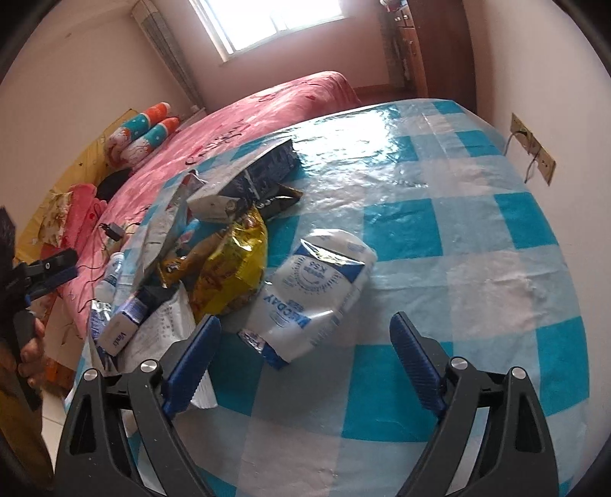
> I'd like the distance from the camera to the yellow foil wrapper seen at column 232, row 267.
Estimated at 15.1 cm.
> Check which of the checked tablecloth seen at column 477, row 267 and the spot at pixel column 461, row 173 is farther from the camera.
The spot at pixel column 461, row 173, by depth.
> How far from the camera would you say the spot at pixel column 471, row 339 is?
It's 10.4 cm away.
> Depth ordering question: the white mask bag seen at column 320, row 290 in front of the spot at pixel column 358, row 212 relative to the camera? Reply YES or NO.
YES
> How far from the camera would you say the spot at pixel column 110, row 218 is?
About 105.1 cm.
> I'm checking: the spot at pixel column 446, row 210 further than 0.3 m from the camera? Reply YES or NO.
NO
